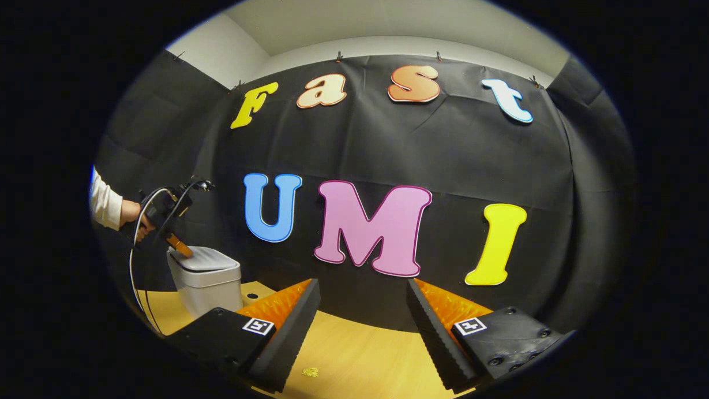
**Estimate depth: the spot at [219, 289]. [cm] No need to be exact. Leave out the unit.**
33

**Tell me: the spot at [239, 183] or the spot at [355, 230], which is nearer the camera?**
spot at [355, 230]

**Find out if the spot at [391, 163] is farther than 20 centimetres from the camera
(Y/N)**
Y

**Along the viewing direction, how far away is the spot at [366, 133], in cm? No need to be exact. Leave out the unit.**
54

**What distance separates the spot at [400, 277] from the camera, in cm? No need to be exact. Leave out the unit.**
47

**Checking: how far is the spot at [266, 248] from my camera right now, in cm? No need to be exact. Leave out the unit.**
65

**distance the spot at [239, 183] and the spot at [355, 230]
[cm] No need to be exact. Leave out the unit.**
60

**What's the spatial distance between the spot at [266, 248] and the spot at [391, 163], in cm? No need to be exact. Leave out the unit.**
59

